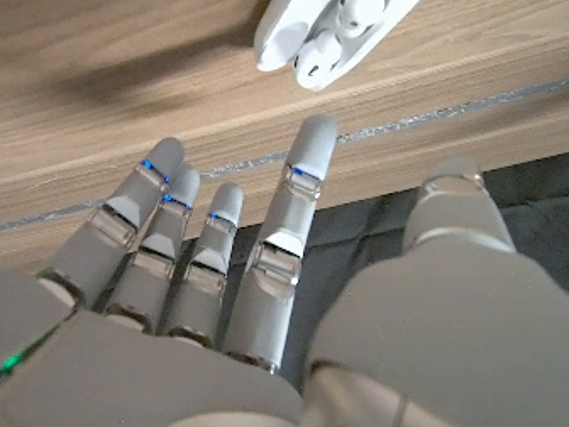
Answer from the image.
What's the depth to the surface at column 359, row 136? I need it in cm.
34.3
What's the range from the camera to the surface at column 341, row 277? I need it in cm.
59.1
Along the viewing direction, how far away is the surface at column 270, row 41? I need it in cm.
16.4
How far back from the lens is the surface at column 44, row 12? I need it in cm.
13.3
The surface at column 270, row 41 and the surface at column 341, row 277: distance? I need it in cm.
46.3
